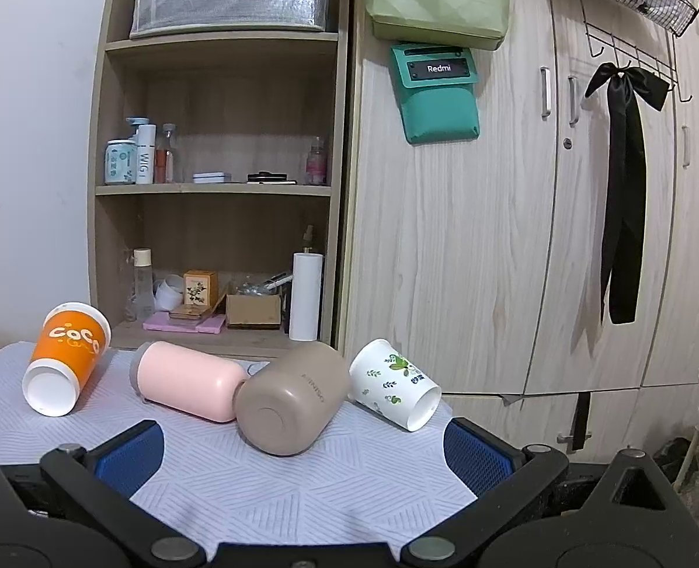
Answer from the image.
Query: Point to the table, then give the depth in cm.
Result: (308,499), 29 cm
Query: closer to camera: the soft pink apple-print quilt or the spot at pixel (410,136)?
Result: I don't see any soft pink apple-print quilt in this image.
Query: Where in the image can you see the orange cup?
Result: (66,359)
Query: Work out how far the spot at pixel (431,478) is from the camera's viewpoint. Round it.
Result: Roughly 33 cm.
Query: Is a white leaf-print cup in the frame?
Result: Yes.
Query: The spot at pixel (559,5) from the tan cup at (291,400), distance? Round it.
Result: 90 cm
